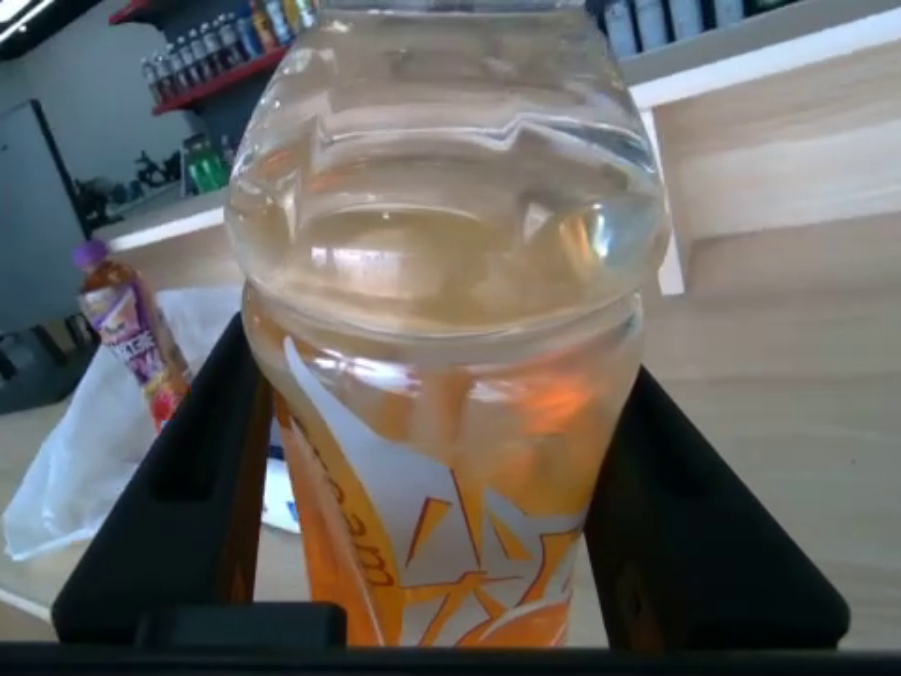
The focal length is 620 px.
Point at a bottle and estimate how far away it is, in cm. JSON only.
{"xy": [122, 312], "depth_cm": 58.5}
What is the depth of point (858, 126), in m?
0.474
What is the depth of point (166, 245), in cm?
102.1
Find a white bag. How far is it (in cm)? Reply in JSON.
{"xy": [98, 442], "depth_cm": 66.7}
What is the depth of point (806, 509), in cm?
31.0
